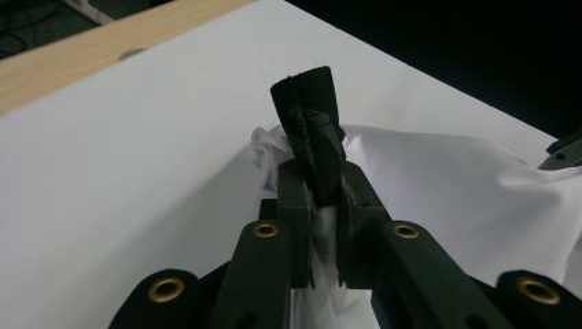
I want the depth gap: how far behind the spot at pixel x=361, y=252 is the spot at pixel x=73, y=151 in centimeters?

16.7 cm

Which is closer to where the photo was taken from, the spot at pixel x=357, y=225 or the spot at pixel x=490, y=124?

the spot at pixel x=357, y=225

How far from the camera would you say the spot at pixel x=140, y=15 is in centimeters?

41.0 cm

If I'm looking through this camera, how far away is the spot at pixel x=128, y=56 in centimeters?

35.3 cm

